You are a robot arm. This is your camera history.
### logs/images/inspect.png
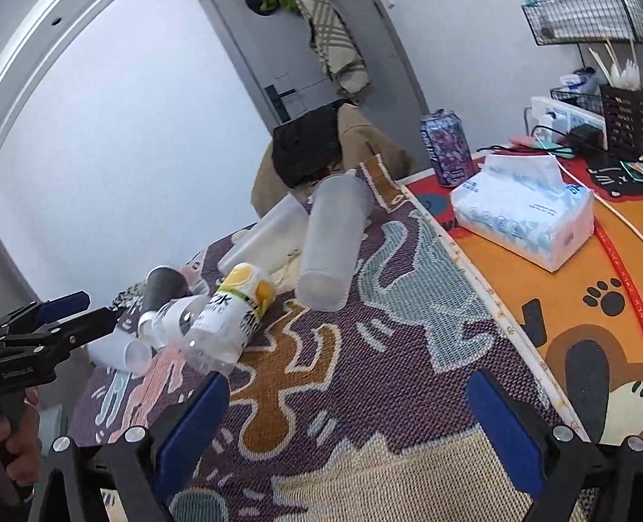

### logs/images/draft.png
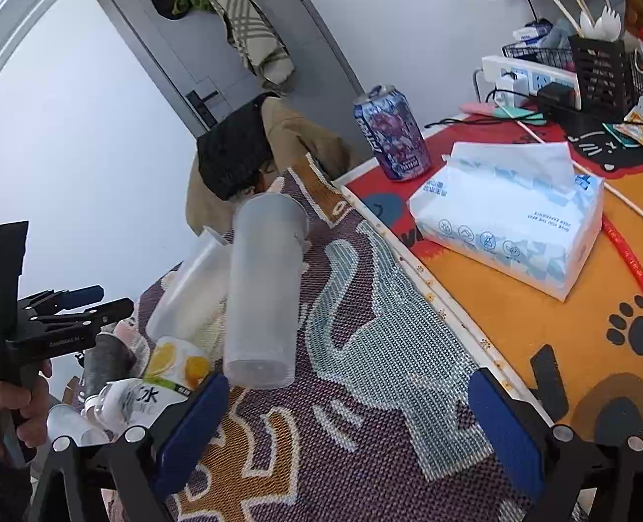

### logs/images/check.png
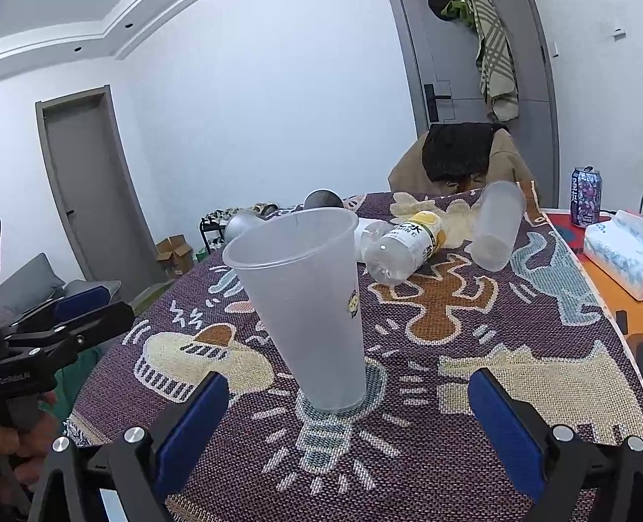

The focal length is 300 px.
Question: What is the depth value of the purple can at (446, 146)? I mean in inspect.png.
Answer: 383 millimetres.

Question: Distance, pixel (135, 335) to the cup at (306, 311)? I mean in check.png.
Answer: 362 millimetres.

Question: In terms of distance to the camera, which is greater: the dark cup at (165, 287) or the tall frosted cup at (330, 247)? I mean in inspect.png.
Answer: The dark cup.

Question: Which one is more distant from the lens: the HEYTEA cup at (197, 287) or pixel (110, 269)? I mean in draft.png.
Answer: Pixel (110, 269).

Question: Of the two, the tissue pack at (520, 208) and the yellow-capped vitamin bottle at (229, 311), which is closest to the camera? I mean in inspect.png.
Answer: The tissue pack.

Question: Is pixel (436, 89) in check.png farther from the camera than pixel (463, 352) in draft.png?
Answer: Yes.

